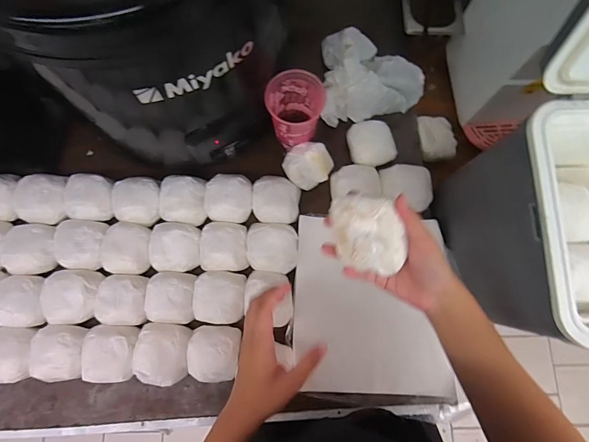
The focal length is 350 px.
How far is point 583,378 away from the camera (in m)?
1.323

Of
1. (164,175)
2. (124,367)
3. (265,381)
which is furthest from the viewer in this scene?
(164,175)

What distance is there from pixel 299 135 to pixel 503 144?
0.277 meters

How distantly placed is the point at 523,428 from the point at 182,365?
43.2 centimetres

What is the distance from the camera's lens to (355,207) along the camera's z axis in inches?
14.15

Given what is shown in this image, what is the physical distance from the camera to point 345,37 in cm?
63.0

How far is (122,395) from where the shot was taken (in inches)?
21.43

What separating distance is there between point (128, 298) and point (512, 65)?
0.690 metres

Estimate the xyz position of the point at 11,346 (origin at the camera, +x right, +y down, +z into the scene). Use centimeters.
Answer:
(-41.5, 18.4, 51.9)

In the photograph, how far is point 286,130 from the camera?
0.538m

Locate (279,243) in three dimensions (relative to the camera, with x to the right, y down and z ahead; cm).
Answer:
(-2.4, 3.5, 56.4)

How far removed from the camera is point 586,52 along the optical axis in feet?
2.473

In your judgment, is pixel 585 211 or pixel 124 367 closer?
pixel 585 211

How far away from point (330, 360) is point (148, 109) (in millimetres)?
465

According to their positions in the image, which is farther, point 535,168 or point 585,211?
point 585,211

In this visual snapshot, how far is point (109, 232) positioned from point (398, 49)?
666 millimetres

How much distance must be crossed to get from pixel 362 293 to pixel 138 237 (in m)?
0.366

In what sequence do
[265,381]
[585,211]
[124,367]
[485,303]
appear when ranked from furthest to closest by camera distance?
[124,367]
[485,303]
[585,211]
[265,381]

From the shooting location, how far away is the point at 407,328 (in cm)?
54.4

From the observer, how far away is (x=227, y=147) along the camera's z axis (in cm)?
55.2

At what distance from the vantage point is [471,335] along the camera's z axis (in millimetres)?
349

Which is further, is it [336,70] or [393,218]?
[336,70]

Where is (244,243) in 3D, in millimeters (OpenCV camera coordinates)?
(-81, 37, 573)
